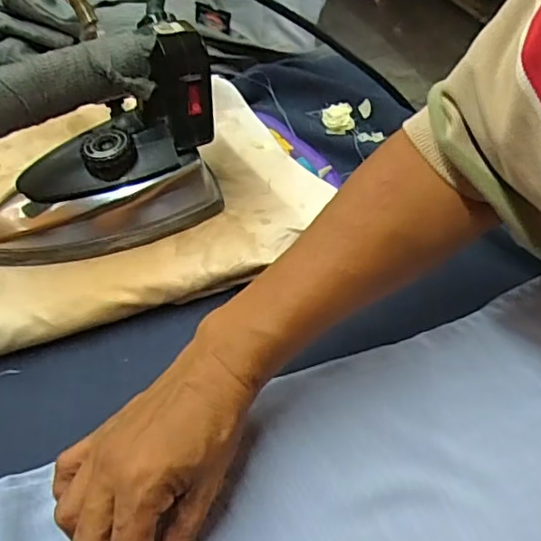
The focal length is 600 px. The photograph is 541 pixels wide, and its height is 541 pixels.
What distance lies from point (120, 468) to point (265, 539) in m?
0.093

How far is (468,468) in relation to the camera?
13.87 inches

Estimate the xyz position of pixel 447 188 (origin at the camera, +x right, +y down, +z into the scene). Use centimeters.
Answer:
(9.7, -4.6, 32.5)

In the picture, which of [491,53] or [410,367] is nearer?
[491,53]

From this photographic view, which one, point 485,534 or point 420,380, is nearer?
point 485,534

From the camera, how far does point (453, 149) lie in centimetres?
30.5

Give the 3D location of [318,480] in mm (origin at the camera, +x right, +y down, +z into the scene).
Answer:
(28, 120, 350)

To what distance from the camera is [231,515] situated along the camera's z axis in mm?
337

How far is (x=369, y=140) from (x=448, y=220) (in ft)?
0.709

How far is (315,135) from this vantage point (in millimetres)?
543

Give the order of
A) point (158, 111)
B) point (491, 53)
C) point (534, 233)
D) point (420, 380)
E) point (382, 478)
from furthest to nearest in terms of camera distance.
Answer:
point (158, 111) > point (420, 380) > point (382, 478) > point (534, 233) > point (491, 53)

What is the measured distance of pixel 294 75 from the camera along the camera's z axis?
57.9 cm

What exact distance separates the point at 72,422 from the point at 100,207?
0.486ft

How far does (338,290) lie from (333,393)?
0.087m

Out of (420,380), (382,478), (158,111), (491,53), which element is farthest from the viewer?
(158,111)

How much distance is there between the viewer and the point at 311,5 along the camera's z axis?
3.269ft

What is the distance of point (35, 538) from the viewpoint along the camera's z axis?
33.3 centimetres

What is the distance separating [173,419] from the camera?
30.4 cm

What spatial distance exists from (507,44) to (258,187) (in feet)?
0.792

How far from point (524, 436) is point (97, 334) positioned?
285 mm

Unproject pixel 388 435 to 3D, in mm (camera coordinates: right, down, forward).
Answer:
(71, 100, 367)

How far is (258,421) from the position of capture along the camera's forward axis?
1.231 ft
